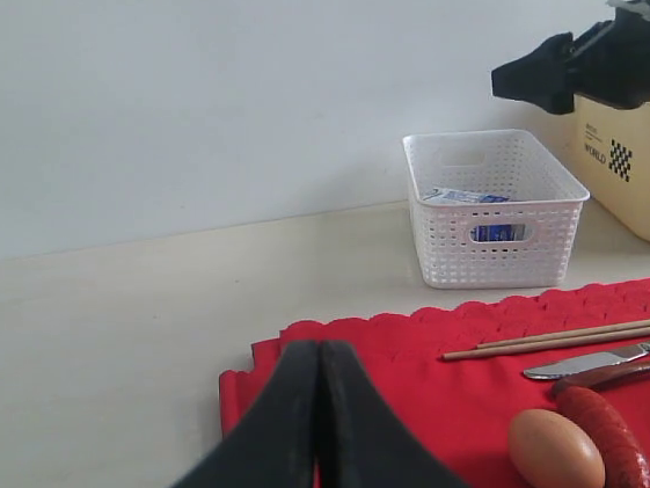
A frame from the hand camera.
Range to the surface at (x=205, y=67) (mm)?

631 mm from the camera.

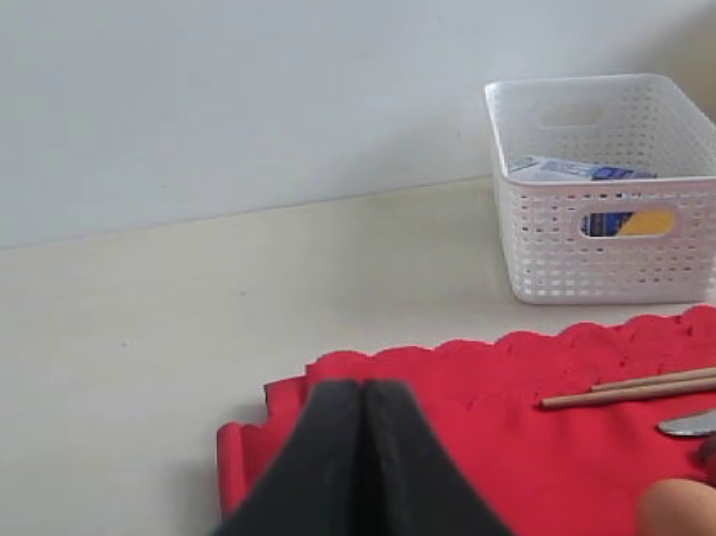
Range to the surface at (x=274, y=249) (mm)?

661 mm from the camera.

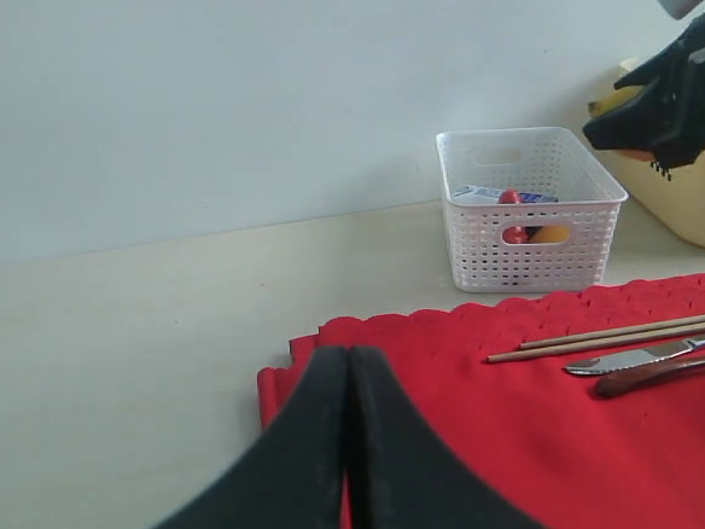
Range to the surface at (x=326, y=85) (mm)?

665 mm from the camera.

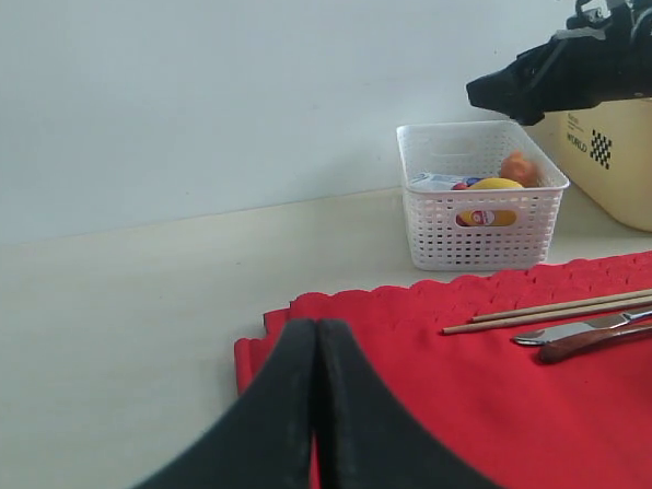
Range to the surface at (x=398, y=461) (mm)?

69 mm from the camera.

